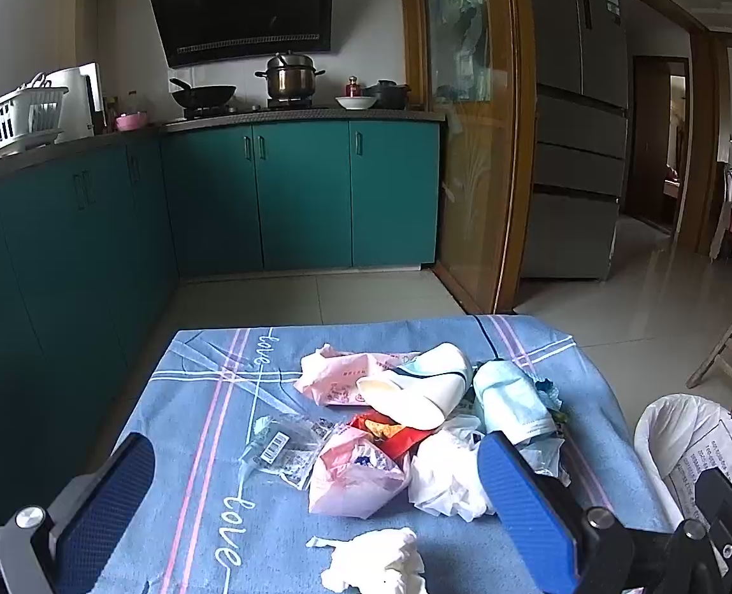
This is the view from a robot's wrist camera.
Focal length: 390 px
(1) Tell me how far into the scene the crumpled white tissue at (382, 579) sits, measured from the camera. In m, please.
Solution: 0.18 metres.
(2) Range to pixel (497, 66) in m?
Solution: 1.14 metres.
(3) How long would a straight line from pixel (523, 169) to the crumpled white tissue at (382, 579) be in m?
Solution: 1.34 metres.
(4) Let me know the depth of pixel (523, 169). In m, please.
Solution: 1.24 metres.
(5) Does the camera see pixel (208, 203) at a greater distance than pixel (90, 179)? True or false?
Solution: True.
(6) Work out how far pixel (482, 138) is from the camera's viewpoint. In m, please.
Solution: 1.37 metres.
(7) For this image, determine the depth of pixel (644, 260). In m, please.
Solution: 2.46 metres.
